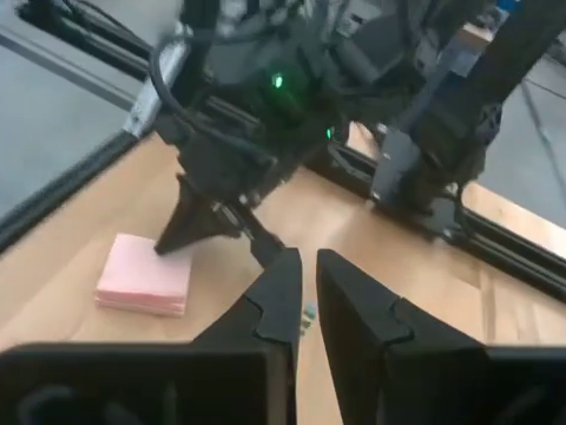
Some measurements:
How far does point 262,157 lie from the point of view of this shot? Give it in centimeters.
About 30.2 centimetres.
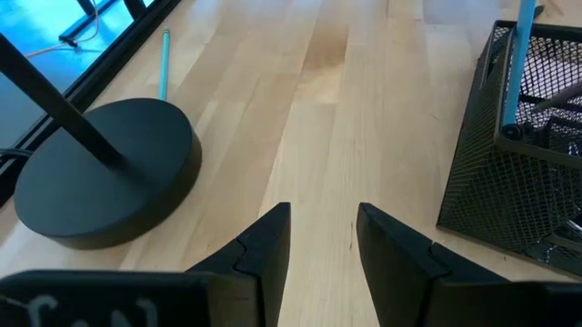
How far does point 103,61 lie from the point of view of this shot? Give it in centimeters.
About 36.8 centimetres.
